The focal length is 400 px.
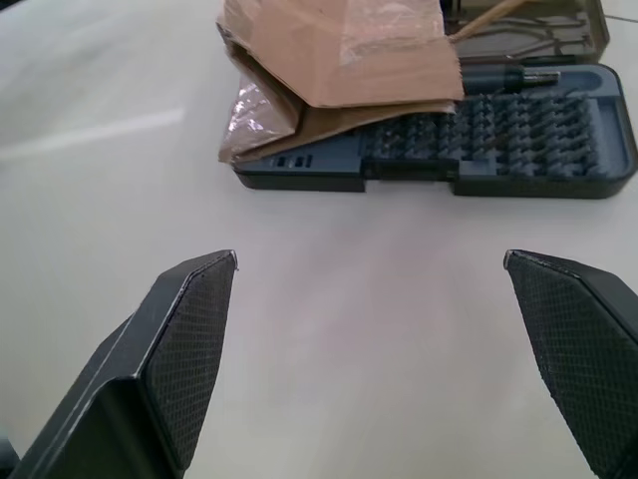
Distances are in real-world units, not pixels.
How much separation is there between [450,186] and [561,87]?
0.266 ft

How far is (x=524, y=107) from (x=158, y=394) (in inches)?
8.39

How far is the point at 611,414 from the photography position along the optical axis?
64mm

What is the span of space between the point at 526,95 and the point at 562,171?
51 mm

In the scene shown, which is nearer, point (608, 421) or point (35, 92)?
point (608, 421)

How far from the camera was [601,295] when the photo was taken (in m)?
0.069

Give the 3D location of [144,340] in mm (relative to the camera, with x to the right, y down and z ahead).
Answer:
(-26, 16, 61)

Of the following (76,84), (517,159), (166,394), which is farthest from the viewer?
(76,84)

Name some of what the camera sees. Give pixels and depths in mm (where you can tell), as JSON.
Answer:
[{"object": "smoky lid", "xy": [572, 25], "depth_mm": 236}, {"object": "bag", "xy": [339, 51]}]

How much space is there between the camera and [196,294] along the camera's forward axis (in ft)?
0.243

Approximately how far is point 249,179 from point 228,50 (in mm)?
67

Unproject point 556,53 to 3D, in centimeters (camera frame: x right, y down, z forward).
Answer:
(14.1, -10.8, 22.6)

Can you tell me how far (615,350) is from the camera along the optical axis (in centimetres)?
6.3

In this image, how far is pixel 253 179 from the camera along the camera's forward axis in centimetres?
22.2

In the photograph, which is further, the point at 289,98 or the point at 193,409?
the point at 289,98

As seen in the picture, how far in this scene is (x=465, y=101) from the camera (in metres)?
0.208

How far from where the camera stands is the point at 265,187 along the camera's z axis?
8.91 inches

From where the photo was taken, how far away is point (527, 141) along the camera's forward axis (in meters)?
0.189
